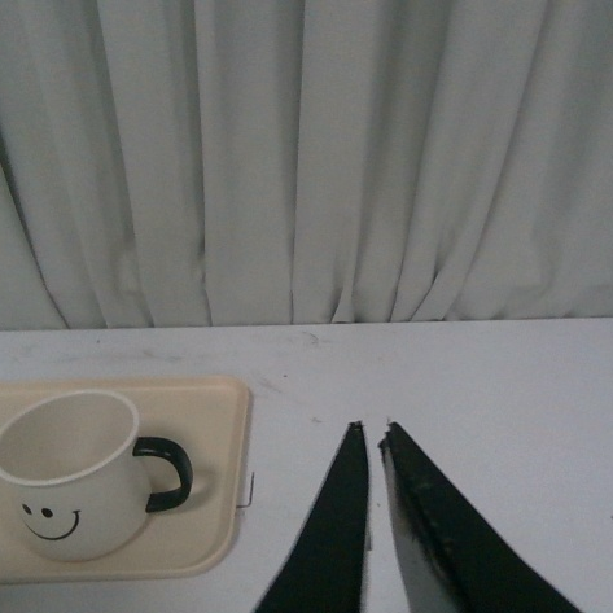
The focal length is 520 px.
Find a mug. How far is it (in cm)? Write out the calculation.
Position in the image: (66, 452)
Endpoints: (56, 396), (128, 539)
Size in the image = √((128 − 56)² + (539 − 396)²) = 160 px
Actual size ≈ 11.7 cm
Distance = focal length × actual size / size in the image = 520 × 11.7 / 160 = 38.0 cm
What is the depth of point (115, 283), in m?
0.60
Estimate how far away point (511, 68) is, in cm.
46.7
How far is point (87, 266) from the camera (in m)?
0.57
